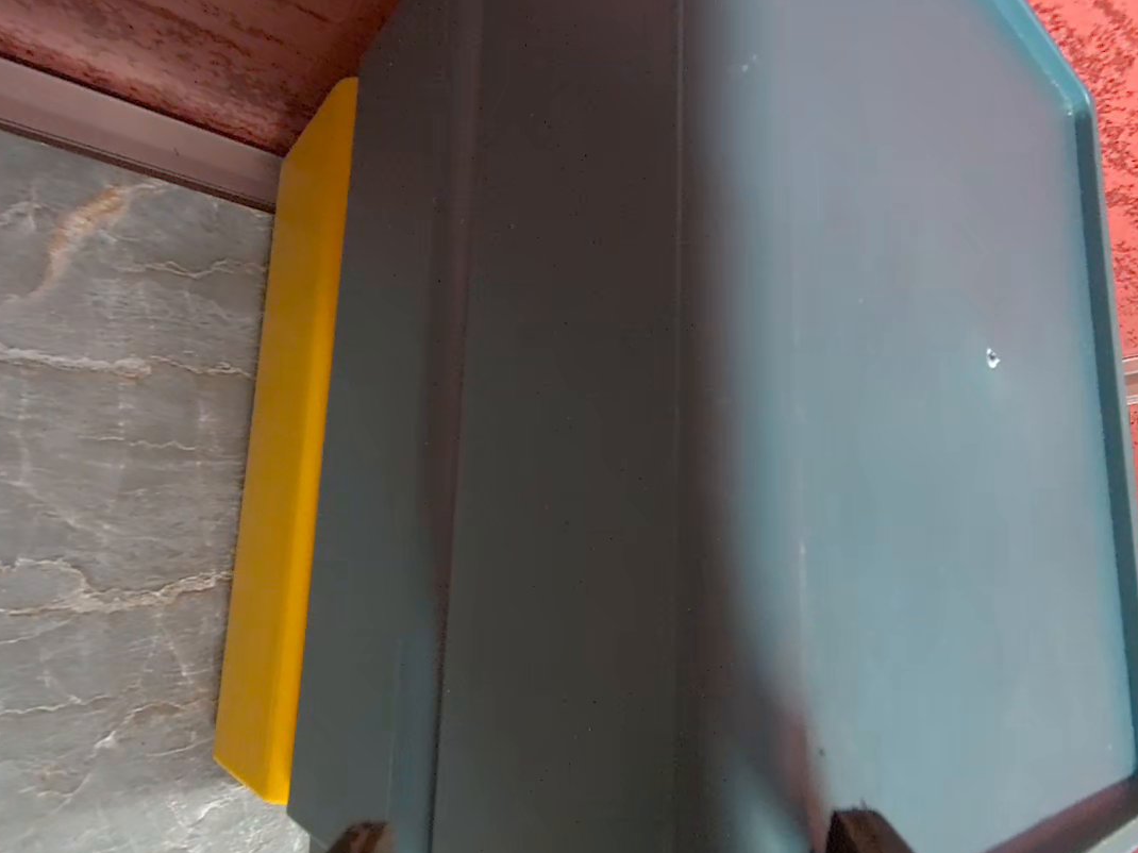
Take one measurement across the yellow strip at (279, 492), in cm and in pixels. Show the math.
True span ≈ 19.7 cm
Edges: (250, 787), (318, 111)
Span in the image = sqrt((318 - 250)^2 + (787 - 111)^2) = 679 px
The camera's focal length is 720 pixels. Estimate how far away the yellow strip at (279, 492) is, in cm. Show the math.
Depth = focal length * true span / span in the image = 720 * 19.7 / 679 = 20.9 cm
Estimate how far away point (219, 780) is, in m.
0.24
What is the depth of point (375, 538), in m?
0.16
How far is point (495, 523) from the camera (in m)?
0.13
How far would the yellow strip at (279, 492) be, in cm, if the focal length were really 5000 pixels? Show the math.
Depth = focal length * true span / span in the image = 5000 * 19.7 / 679 = 145.1 cm
